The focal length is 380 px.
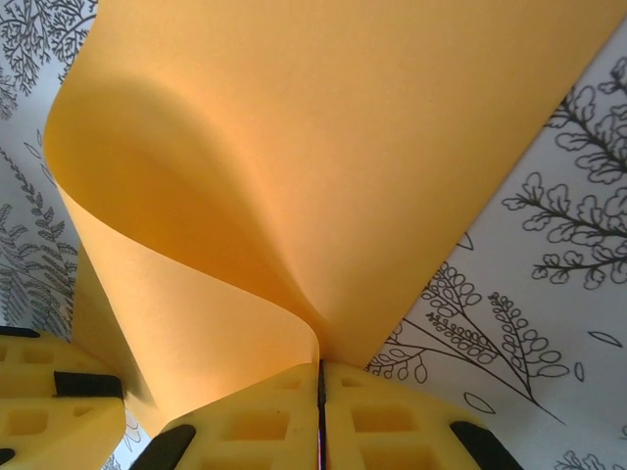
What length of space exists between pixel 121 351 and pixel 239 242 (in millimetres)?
79

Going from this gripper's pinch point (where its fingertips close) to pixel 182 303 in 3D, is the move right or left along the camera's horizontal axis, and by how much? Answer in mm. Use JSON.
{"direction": "left", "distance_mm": 38}

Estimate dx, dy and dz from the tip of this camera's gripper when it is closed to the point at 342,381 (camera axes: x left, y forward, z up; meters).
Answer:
(-0.004, -0.014, 0.005)

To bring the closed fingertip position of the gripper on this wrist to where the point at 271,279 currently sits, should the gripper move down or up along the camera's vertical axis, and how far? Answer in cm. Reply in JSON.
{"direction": "up", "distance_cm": 2.5}

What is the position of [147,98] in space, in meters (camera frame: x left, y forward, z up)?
(0.039, 0.087, 0.031)

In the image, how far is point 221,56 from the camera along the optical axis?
7.6 centimetres

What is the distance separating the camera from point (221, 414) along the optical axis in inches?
2.59

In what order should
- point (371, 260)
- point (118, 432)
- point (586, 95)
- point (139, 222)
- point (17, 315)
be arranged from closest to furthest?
1. point (586, 95)
2. point (371, 260)
3. point (139, 222)
4. point (118, 432)
5. point (17, 315)

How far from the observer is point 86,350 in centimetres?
14.7

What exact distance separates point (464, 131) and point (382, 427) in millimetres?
55

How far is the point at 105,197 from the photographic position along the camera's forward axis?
10.4 cm

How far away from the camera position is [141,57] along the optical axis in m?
0.084

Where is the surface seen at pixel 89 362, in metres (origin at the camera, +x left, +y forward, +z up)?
(0.083, 0.139, -0.047)

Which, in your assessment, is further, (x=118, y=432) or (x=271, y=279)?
(x=118, y=432)

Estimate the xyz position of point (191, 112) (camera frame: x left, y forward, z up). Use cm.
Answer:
(2.7, 8.3, 2.7)

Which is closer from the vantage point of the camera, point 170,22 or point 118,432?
point 170,22

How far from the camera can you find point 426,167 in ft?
0.219

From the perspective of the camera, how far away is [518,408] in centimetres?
7.5

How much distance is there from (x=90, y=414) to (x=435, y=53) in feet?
0.447

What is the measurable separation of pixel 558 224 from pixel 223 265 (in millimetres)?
71

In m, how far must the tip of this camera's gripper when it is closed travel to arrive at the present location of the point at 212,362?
0.033

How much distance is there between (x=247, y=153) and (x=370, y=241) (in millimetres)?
32

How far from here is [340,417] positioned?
65mm

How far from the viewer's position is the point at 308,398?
2.80 inches

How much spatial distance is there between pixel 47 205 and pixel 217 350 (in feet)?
0.256

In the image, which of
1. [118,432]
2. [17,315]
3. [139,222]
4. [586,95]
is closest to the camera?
[586,95]

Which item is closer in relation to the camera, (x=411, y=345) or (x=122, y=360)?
(x=411, y=345)
